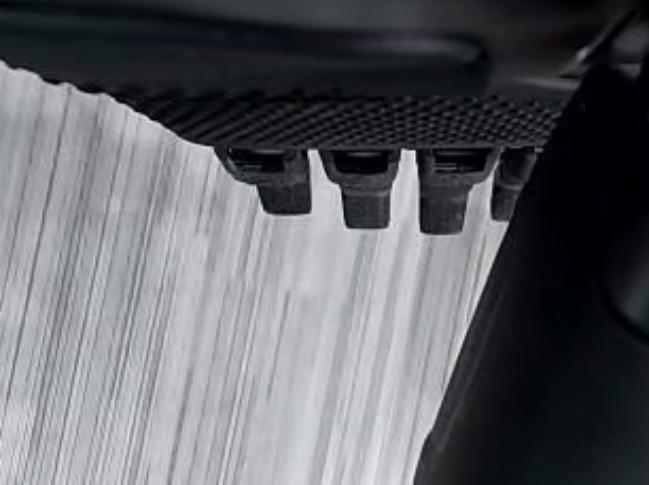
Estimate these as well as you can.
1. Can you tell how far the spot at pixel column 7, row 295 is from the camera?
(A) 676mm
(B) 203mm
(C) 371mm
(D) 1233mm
(A)
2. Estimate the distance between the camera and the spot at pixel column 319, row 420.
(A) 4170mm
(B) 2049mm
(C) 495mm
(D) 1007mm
(D)
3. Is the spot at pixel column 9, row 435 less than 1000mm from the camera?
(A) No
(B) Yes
(B)
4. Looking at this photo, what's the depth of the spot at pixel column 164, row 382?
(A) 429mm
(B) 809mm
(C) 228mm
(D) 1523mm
(B)
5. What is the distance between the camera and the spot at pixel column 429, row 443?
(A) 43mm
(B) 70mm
(B)
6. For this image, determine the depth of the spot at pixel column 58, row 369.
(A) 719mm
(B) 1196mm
(A)
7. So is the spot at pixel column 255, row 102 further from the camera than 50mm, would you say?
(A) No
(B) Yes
(B)
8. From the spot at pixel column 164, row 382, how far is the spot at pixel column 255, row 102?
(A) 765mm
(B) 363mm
(A)
